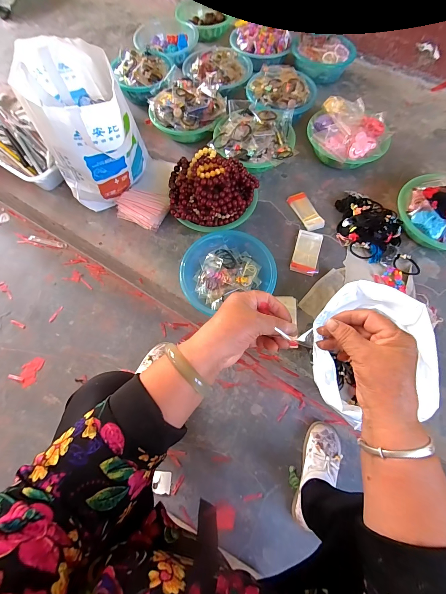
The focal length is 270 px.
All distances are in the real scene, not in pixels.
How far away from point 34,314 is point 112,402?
779 millimetres

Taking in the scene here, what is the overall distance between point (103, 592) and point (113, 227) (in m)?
0.760

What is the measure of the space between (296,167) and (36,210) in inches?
31.91

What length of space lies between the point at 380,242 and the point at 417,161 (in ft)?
1.311

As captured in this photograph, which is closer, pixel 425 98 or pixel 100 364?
pixel 100 364

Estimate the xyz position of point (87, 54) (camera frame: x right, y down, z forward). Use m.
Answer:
(-0.297, -0.532, 0.592)

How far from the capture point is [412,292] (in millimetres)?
693

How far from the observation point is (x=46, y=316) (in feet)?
2.869

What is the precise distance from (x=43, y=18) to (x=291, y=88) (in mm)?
1267

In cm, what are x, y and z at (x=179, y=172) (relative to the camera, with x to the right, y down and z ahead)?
(-11.6, -33.4, 72.3)

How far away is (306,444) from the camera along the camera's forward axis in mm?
729

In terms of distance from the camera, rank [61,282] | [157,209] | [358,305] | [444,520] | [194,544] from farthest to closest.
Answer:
[61,282] > [157,209] > [358,305] > [194,544] > [444,520]

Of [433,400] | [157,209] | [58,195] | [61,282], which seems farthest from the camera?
[61,282]

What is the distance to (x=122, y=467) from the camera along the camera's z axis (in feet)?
0.846

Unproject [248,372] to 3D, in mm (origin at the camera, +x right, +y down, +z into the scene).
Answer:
(77, 223, 799)

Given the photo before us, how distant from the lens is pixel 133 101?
94.2cm

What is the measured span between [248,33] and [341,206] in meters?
0.764

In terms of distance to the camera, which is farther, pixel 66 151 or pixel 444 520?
pixel 66 151

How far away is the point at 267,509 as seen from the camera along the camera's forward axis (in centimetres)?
68.5

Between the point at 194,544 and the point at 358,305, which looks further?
the point at 358,305

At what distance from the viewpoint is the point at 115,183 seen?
2.375ft

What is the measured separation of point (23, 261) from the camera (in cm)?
96.9

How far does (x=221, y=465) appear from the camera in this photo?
714mm
